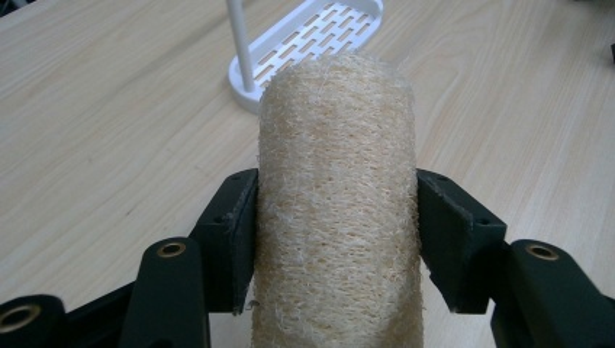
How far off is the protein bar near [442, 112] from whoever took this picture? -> not visible
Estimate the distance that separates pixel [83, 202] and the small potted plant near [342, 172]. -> not in frame
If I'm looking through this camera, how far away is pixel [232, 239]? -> about 7.0 cm
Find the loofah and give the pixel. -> [337, 218]
